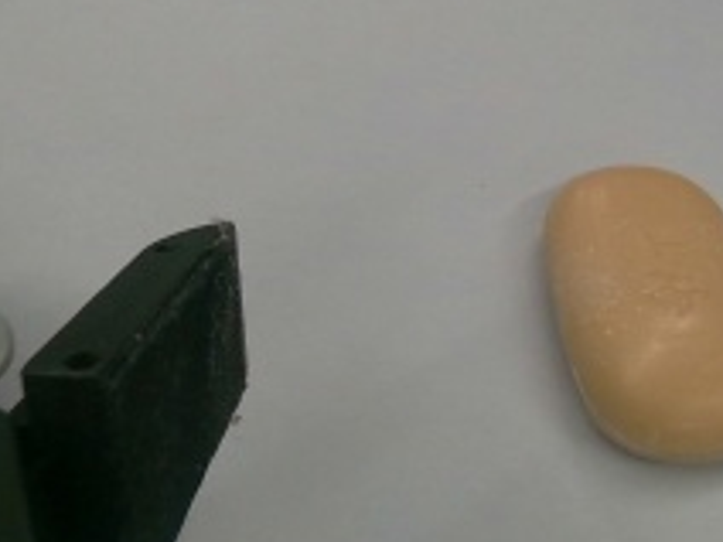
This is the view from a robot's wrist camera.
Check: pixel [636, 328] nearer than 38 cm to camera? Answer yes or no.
Yes.
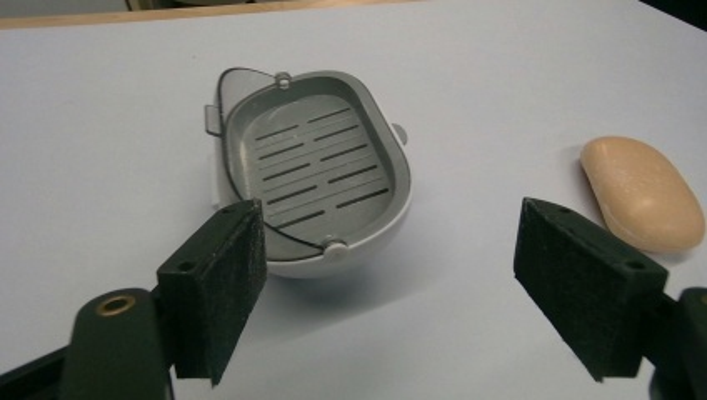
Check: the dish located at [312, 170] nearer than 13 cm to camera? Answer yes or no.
No.
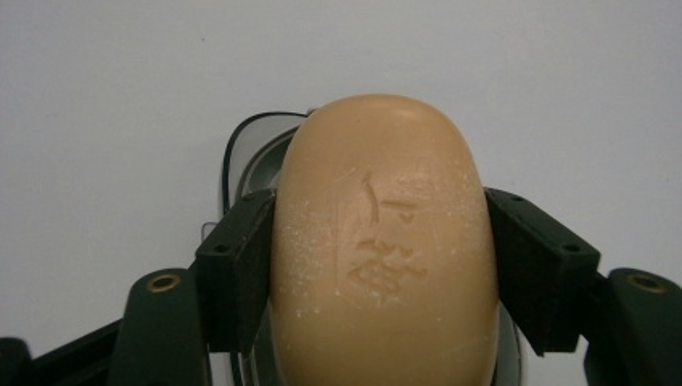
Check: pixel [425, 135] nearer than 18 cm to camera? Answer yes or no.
Yes.
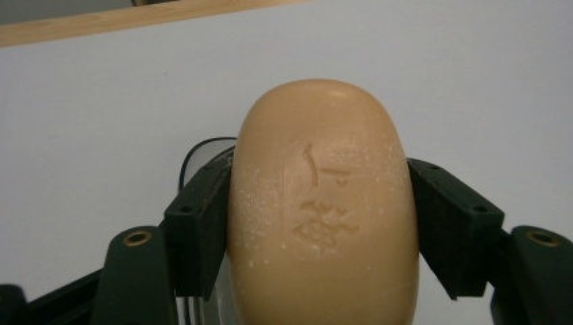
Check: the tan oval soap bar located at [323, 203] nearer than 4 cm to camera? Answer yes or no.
No.
